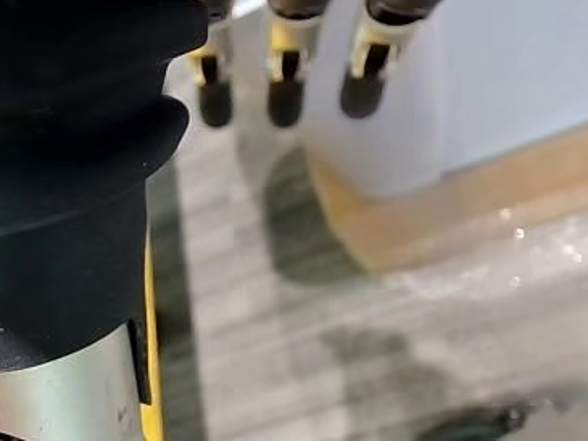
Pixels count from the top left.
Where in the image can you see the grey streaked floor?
258,370
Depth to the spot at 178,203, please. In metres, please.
0.752 metres
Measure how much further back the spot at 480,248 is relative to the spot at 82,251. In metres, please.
0.513 metres
